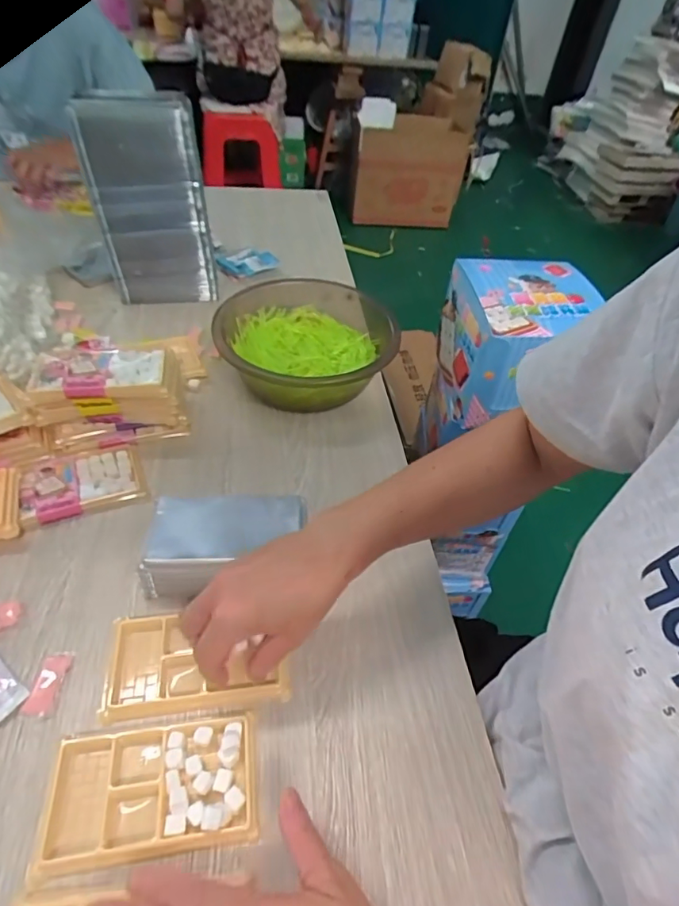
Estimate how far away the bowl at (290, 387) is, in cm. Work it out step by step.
Edge pixels: (212, 341), (400, 341)
Real span ≈ 23.5 cm
Span in pixels = 400 - 212 = 188 px
Focal length ≈ 510 px
Depth = focal length · real span / span in pixels = 510 · 23.5 / 188 = 63.8 cm
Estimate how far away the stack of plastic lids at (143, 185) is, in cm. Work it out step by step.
Edge pixels: (126, 94), (162, 304)
Real span ≈ 28.6 cm
Span in pixels = √((162 - 126)² + (304 - 94)²) = 213 px
Depth = focal length · real span / span in pixels = 510 · 28.6 / 213 = 68.5 cm
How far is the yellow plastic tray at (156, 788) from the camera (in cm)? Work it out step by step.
Edge pixels: (42, 817), (255, 785)
Real span ≈ 14.3 cm
Span in pixels = √((255 - 42)² + (817 - 785)²) = 215 px
Depth = focal length · real span / span in pixels = 510 · 14.3 / 215 = 33.9 cm
